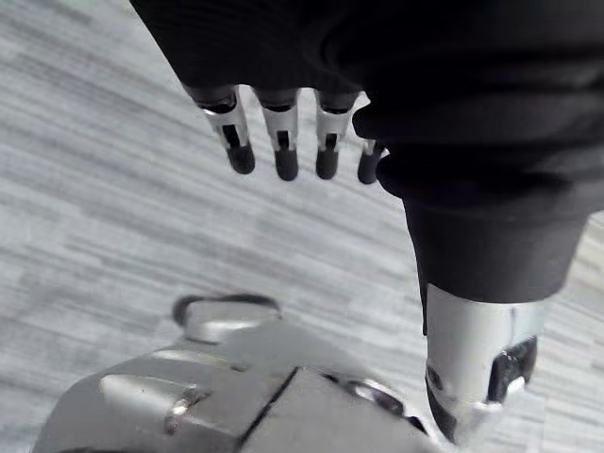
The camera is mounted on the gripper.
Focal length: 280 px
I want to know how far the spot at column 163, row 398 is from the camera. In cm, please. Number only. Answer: 19.2
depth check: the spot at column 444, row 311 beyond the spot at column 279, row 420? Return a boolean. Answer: false
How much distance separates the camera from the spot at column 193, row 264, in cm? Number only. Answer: 49.5
